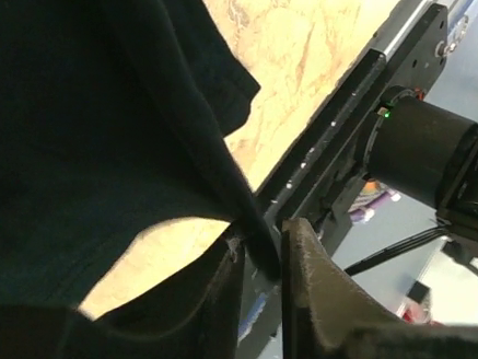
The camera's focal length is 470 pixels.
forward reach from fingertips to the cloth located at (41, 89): 21 millimeters.
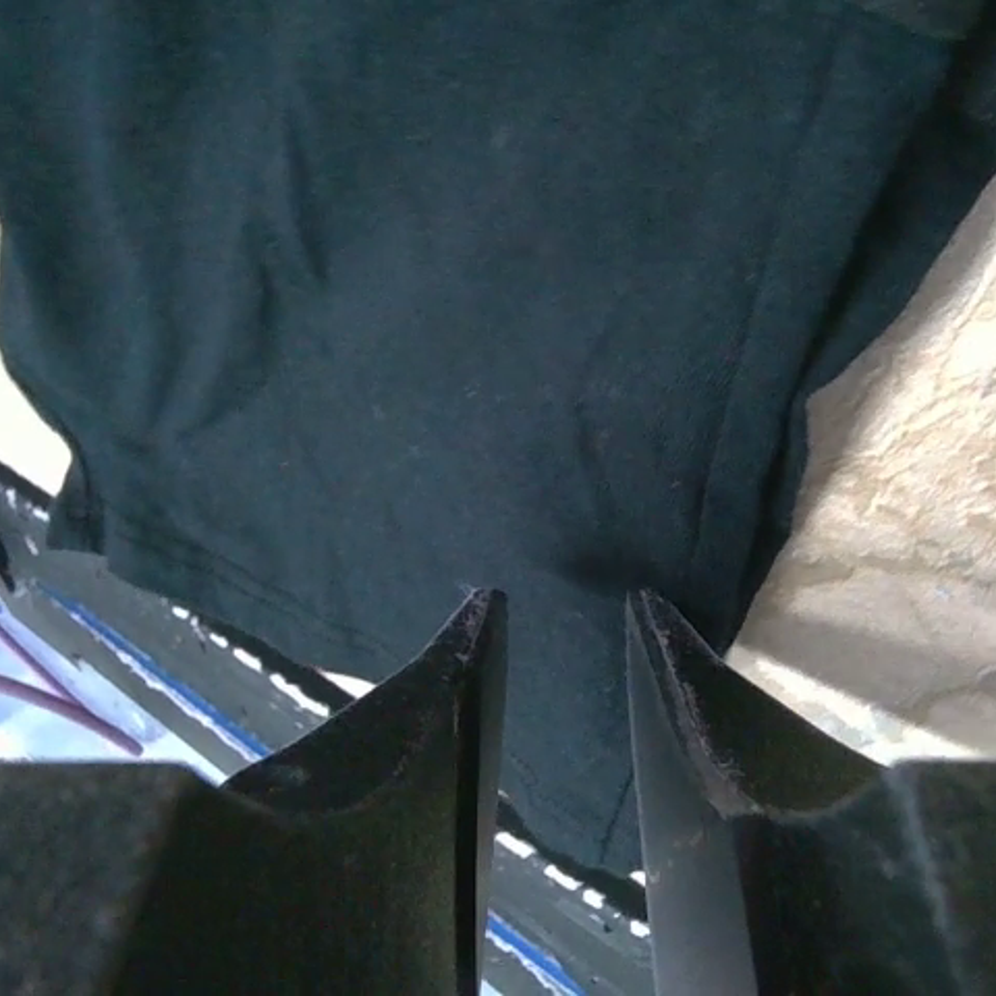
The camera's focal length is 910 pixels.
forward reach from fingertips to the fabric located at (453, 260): 30 millimeters.
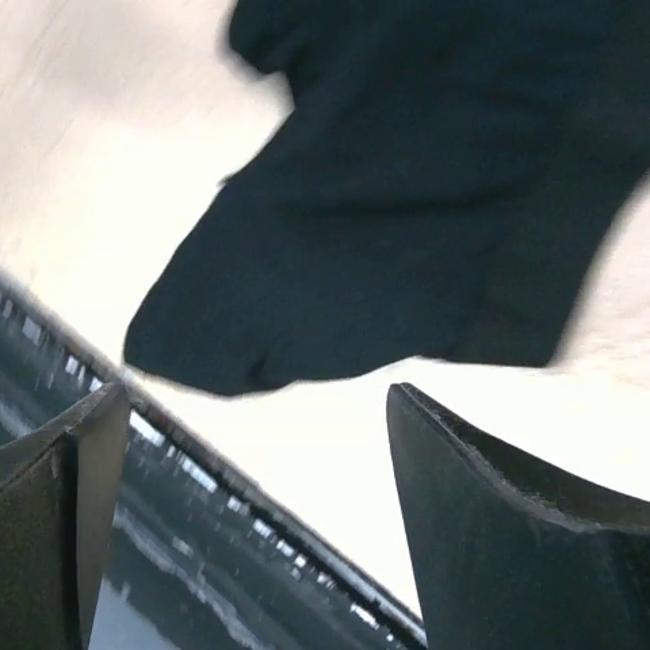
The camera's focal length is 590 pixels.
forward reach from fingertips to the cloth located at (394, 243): 106 millimeters.
